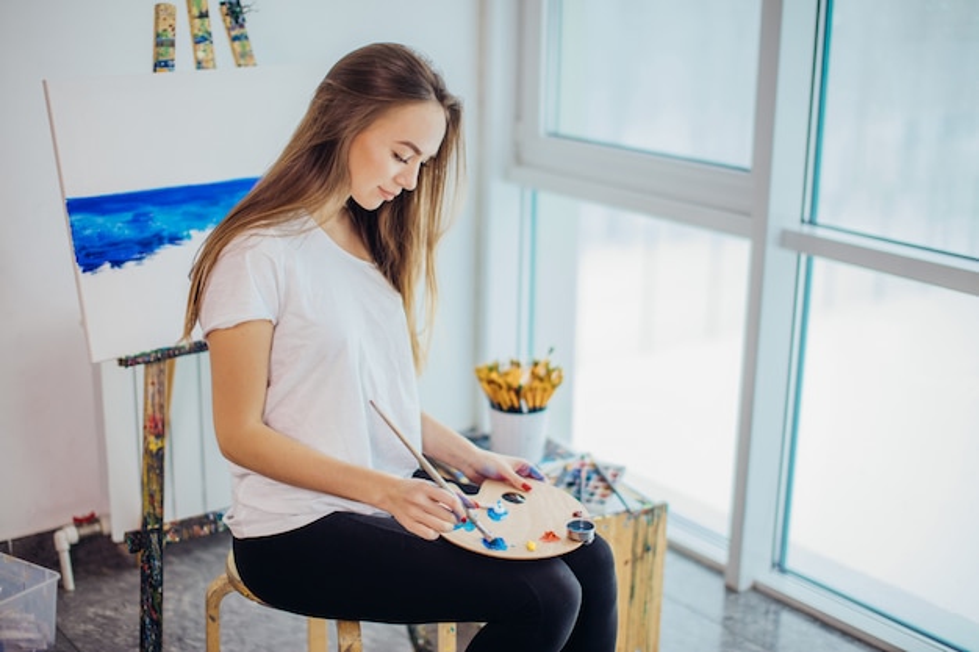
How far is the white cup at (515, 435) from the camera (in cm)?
223.0
